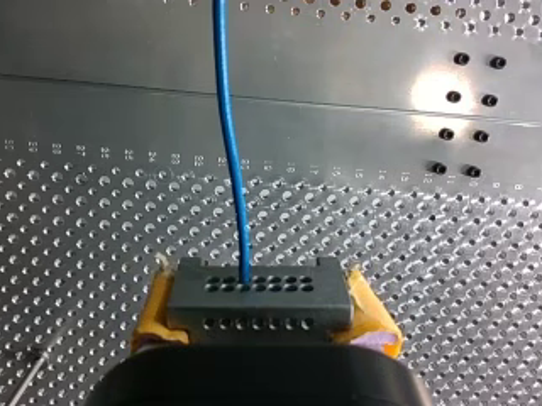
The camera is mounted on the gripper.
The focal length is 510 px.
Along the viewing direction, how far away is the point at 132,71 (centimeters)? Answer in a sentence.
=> Seen from the camera, the point at 132,71 lies at a depth of 41.4 cm.
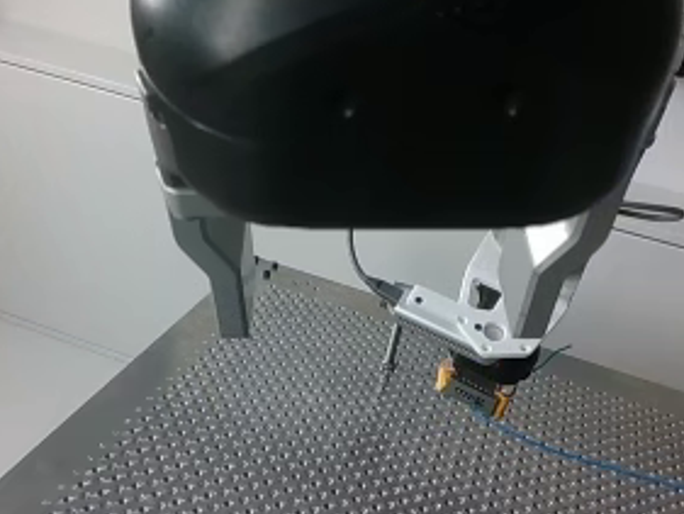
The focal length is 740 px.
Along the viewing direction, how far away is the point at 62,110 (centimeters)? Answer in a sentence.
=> Seen from the camera, the point at 62,110 lies at a depth of 164.3 cm.
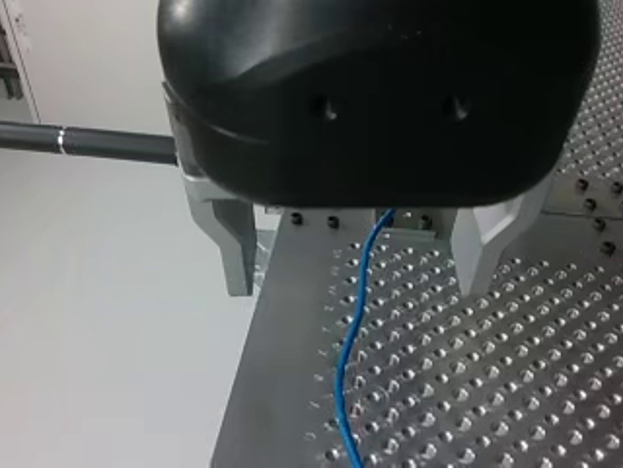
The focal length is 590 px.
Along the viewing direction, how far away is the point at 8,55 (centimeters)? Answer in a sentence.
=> Seen from the camera, the point at 8,55 lies at a depth of 201.2 cm.
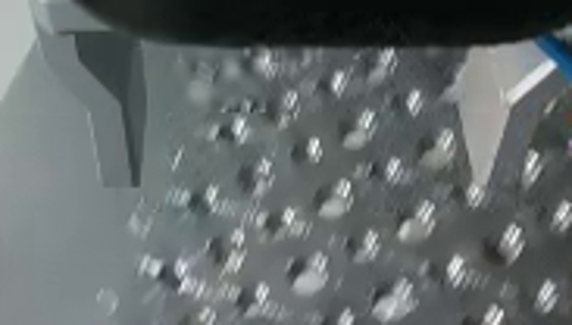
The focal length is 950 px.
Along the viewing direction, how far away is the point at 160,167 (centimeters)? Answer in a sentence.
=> Seen from the camera, the point at 160,167 lies at a depth of 23.8 cm.
